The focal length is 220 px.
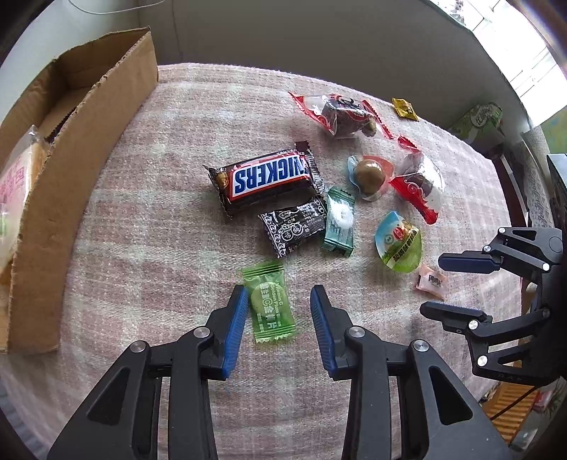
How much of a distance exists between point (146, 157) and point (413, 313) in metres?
0.24

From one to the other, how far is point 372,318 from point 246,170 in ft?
0.43

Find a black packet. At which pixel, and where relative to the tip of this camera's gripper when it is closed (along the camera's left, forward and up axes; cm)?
[294, 226], offset (-0.9, 0.1, 4.0)

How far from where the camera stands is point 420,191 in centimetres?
14.0

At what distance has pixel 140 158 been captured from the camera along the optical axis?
130 mm

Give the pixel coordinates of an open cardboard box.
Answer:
[71, 170]

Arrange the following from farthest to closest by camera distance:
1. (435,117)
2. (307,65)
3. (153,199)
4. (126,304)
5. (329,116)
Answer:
(435,117) → (307,65) → (329,116) → (153,199) → (126,304)

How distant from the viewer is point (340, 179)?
0.16 m

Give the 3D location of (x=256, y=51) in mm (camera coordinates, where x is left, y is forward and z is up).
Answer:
(61, 430, 495)

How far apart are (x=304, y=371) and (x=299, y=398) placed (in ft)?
0.07

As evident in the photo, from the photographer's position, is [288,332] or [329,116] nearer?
[288,332]

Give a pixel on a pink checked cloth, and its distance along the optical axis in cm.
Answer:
(170, 198), 12.9 cm

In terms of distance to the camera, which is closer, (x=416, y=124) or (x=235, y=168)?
(x=235, y=168)

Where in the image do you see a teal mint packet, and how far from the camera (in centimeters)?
(339, 221), 14.2 centimeters

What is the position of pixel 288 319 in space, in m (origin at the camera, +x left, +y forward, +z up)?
(-0.006, 0.124, -0.051)

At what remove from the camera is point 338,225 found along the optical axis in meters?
0.14

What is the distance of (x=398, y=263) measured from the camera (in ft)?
0.46

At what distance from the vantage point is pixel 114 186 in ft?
0.40

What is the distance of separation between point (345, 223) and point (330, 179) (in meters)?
0.04

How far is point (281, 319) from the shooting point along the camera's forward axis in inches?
4.85

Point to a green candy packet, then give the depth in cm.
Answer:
(271, 306), 12.3 cm

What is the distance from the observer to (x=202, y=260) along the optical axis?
0.408ft
